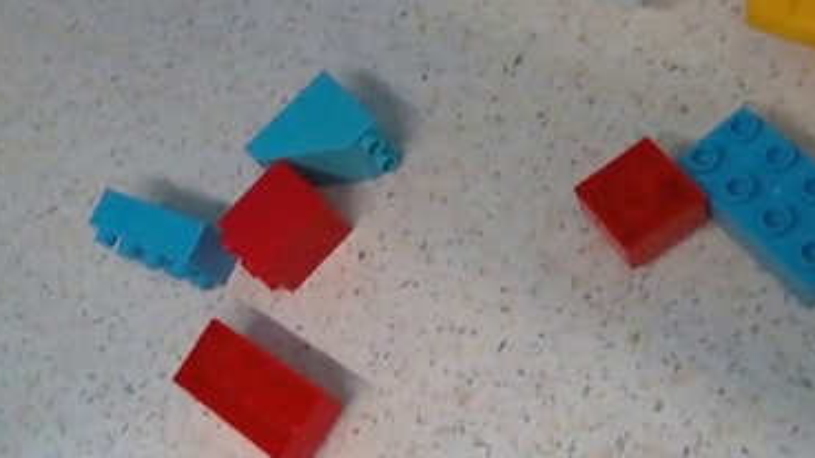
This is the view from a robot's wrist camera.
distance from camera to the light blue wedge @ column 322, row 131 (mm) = 355
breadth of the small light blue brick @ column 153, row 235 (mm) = 28
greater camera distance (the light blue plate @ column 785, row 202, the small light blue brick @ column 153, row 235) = small light blue brick
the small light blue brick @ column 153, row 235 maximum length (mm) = 70
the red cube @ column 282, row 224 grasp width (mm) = 43
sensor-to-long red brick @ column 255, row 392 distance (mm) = 336
